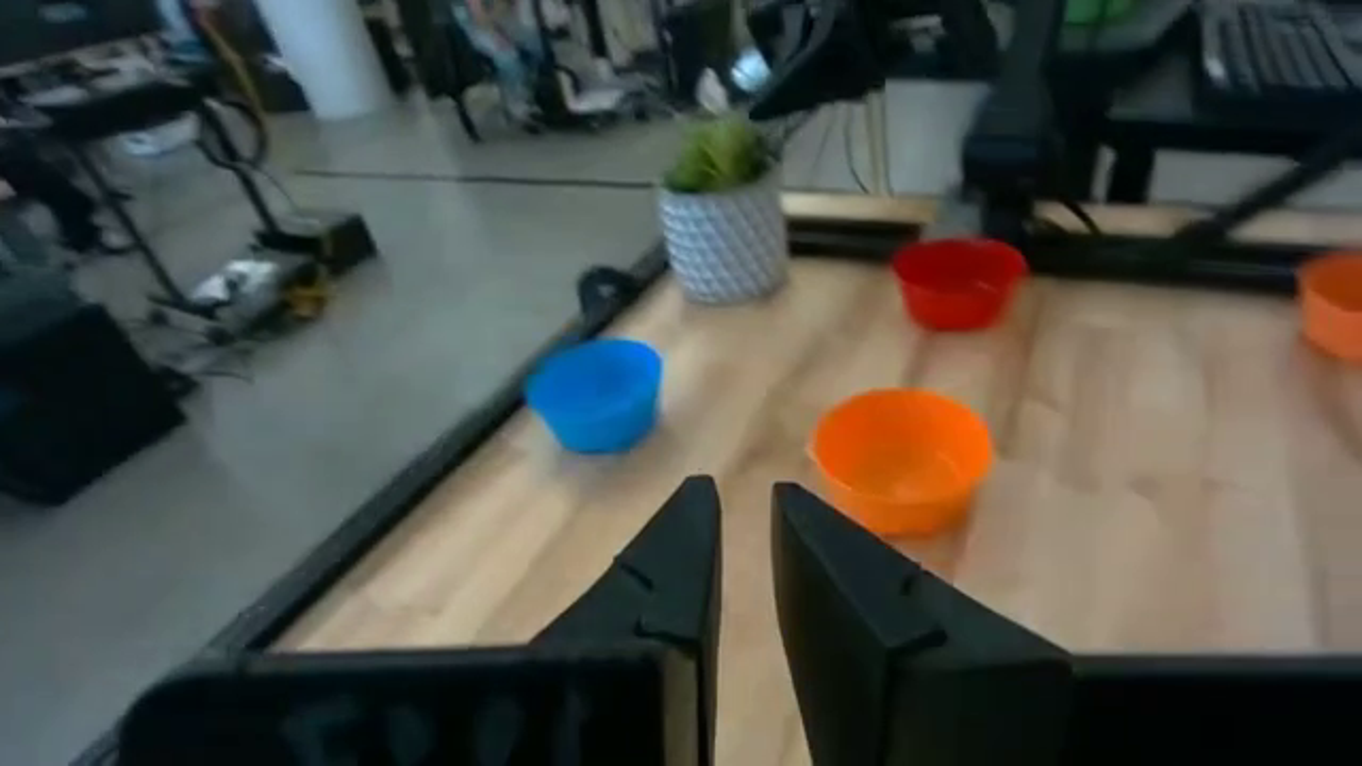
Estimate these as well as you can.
Find the true width of the orange mini bowl @ column 901, row 450. [centimetres] -> 11.6
Find the true width of the green plant. [centimetres] -> 9.8
Which one is closer to the lens, the orange mini bowl @ column 901, row 450 or the red bowl @ column 958, row 275, in this image? -> orange mini bowl
I need the actual distance from the green plant @ column 726, row 158 to the red bowl @ column 958, row 275, not the on-screen one. [centimetres] -> 26.1
Could you estimate how far the green plant is from the camera in centimetres? -> 69.8
